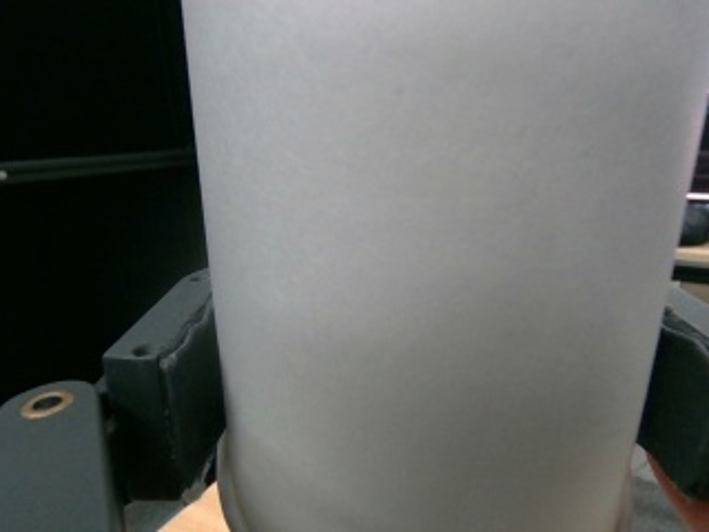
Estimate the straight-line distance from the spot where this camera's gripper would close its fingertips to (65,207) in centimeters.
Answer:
110.2

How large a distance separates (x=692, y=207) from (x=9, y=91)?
1701mm

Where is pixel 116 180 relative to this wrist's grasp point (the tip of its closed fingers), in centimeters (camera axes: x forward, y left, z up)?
(99.8, 55.0, 19.9)

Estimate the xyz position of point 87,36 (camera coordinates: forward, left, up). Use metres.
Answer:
(0.995, 0.539, 0.465)

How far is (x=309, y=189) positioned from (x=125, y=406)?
0.042m

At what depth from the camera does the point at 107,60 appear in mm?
1038

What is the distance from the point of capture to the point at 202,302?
81mm

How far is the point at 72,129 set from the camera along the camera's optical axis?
100.7 centimetres

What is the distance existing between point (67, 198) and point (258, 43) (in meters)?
1.139

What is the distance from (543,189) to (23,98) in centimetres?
112.5

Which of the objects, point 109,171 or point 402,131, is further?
point 109,171

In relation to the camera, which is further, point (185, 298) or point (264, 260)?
point (185, 298)

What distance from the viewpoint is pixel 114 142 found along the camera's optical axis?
1088mm

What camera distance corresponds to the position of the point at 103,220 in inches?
43.29

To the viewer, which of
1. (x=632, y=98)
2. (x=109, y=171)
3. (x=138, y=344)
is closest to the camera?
(x=632, y=98)

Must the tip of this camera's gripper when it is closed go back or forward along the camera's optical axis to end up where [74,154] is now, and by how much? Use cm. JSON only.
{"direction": "forward", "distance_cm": 90.8}

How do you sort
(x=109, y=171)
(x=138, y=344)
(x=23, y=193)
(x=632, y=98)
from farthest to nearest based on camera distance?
(x=109, y=171)
(x=23, y=193)
(x=138, y=344)
(x=632, y=98)

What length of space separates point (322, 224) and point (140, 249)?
4.140ft

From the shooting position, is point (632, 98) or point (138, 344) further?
point (138, 344)

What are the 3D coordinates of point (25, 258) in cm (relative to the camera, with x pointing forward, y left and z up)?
(97.1, 64.4, 1.5)

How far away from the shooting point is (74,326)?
1080 millimetres

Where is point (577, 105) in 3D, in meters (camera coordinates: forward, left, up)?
(0.043, -0.020, 0.015)

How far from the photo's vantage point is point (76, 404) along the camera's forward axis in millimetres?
63

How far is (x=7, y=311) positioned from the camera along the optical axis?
0.957 meters

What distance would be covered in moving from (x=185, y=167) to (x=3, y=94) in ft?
1.393

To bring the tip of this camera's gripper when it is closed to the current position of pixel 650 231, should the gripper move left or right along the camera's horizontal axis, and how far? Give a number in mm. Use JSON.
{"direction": "right", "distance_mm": 18}

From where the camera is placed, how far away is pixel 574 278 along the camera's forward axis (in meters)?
0.049
